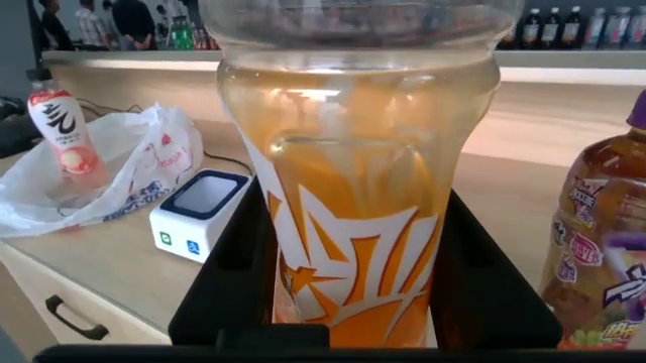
Operator: The spot at (255, 72) and the spot at (570, 274): which of them is farther from the lens?
Robot: The spot at (570, 274)
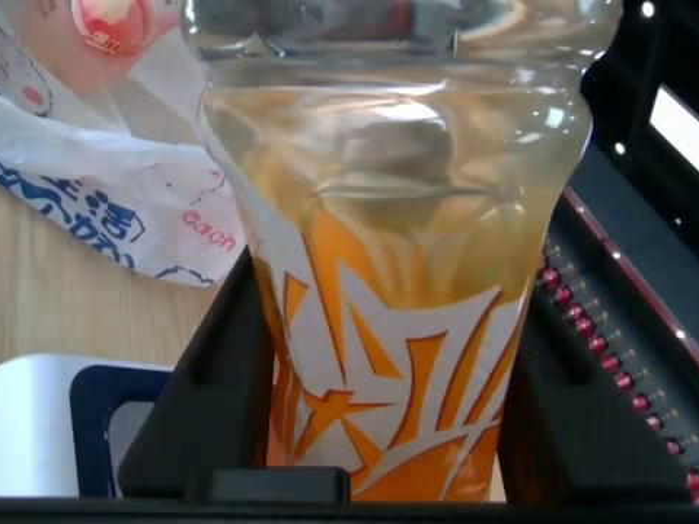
Operator: The spot at (108, 270) and the spot at (93, 106): which of them is farther from the lens?
Robot: The spot at (93, 106)
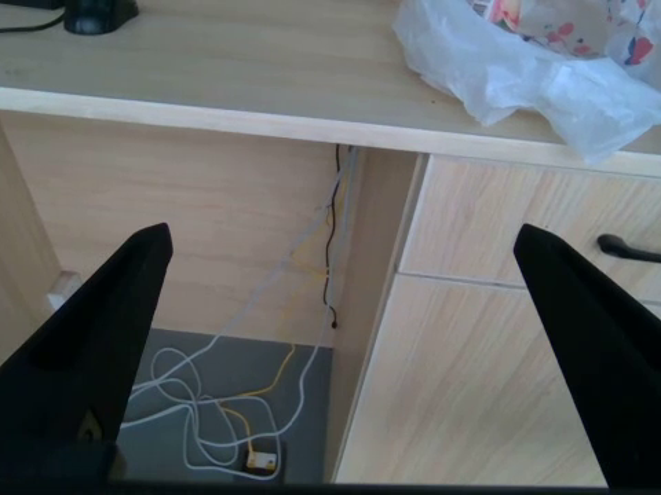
Operator: The spot at (233, 396) and the spot at (481, 374): which of them is farther from the lens?
Robot: The spot at (233, 396)
